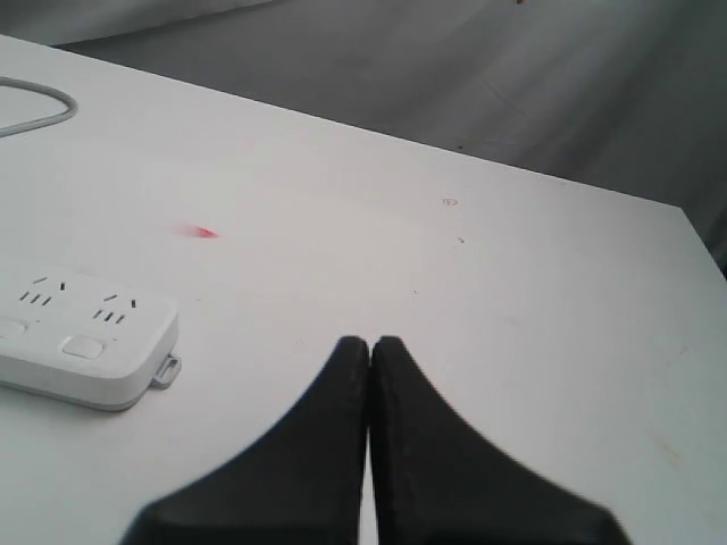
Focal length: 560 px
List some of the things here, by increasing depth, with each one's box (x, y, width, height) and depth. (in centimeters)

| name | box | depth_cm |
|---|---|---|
| white power strip | [0, 257, 181, 154] | 29.0 |
| gray cable | [0, 76, 78, 63] | 56.6 |

